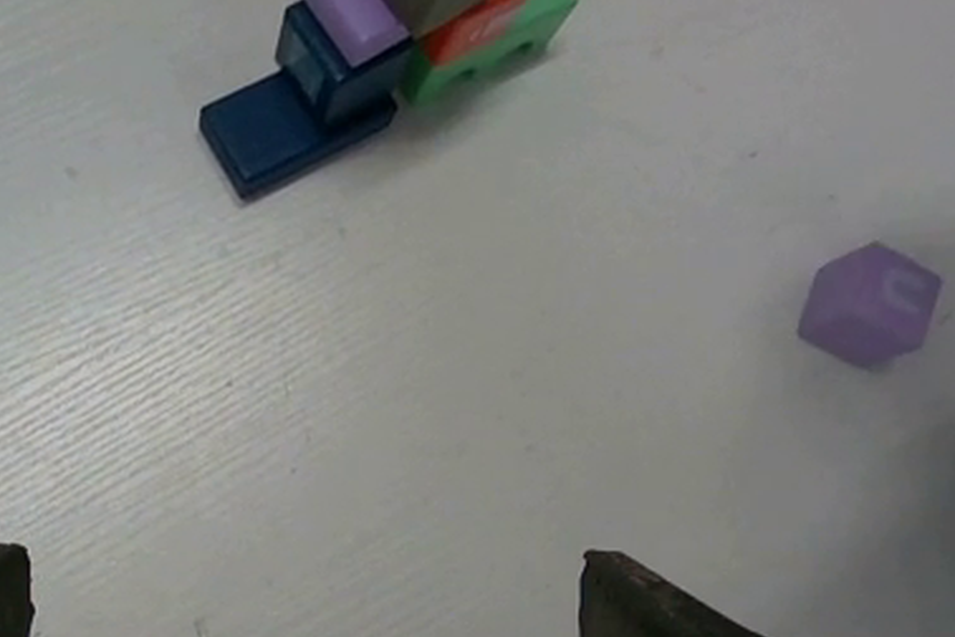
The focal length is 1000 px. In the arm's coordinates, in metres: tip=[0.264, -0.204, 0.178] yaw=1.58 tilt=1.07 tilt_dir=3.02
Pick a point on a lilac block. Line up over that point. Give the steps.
Lilac block: pixel (872, 299)
Going straight down, the gripper lands at: (202, 602)
Offset right in the image ≈ 0.221 m
Offset up in the image ≈ 0.102 m
Image right, in the arm's axes = (cos(yaw), sin(yaw)) = (cos(1.58), sin(1.58)) = (-0.009, 1.000)
Image up, in the arm's axes = (-sin(yaw), cos(yaw)) = (-1.000, -0.009)
Move = offset right × image right + offset up × image up = 0.221 × (-0.009, 1.000) + 0.102 × (-1.000, -0.009) = (-0.104, 0.220) m
New position = tip + move = (0.264, -0.204) + (-0.104, 0.220) = (0.160, 0.016) m
Length of the move = √((-0.104)² + 0.220²) = 0.243 m
Lined up before moving (within 0.02 m)? 0.243 ≥ 0.02, so no
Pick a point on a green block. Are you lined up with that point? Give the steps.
Green block: pixel (541, 18)
Going straight down, the gripper lands at: (202, 602)
Offset right in the image ≈ 0.104 m
Offset up in the image ≈ 0.191 m
Image right, in the arm's axes = (cos(yaw), sin(yaw)) = (cos(1.58), sin(1.58)) = (-0.009, 1.000)
Image up, in the arm's axes = (-sin(yaw), cos(yaw)) = (-1.000, -0.009)
Move = offset right × image right + offset up × image up = 0.104 × (-0.009, 1.000) + 0.191 × (-1.000, -0.009) = (-0.192, 0.102) m
New position = tip + move = (0.264, -0.204) + (-0.192, 0.102) = (0.072, -0.102) m
Length of the move = √((-0.192)² + 0.102²) = 0.217 m
Lined up (within 0.02 m)? 0.217 ≥ 0.02, so no
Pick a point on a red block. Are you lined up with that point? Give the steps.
Red block: pixel (481, 26)
Going straight down, the gripper lands at: (202, 602)
Offset right in the image ≈ 0.076 m
Offset up in the image ≈ 0.172 m
Image right, in the arm's axes = (cos(yaw), sin(yaw)) = (cos(1.58), sin(1.58)) = (-0.009, 1.000)
Image up, in the arm's axes = (-sin(yaw), cos(yaw)) = (-1.000, -0.009)
Move = offset right × image right + offset up × image up = 0.076 × (-0.009, 1.000) + 0.172 × (-1.000, -0.009) = (-0.173, 0.074) m
New position = tip + move = (0.264, -0.204) + (-0.173, 0.074) = (0.091, -0.130) m
Length of the move = √((-0.173)² + 0.074²) = 0.188 m
Lined up (within 0.02 m)? 0.188 ≥ 0.02, so no
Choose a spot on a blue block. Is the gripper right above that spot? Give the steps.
Blue block: pixel (266, 140)
Going straight down, the gripper lands at: (202, 602)
Offset right in the image ≈ 0.015 m
Offset up in the image ≈ 0.146 m
Image right, in the arm's axes = (cos(yaw), sin(yaw)) = (cos(1.58), sin(1.58)) = (-0.009, 1.000)
Image up, in the arm's axes = (-sin(yaw), cos(yaw)) = (-1.000, -0.009)
Move = offset right × image right + offset up × image up = 0.015 × (-0.009, 1.000) + 0.146 × (-1.000, -0.009) = (-0.146, 0.014) m
New position = tip + move = (0.264, -0.204) + (-0.146, 0.014) = (0.118, -0.190) m
Length of the move = √((-0.146)² + 0.014²) = 0.147 m
Lined up (within 0.02 m)? 0.147 ≥ 0.02, so no
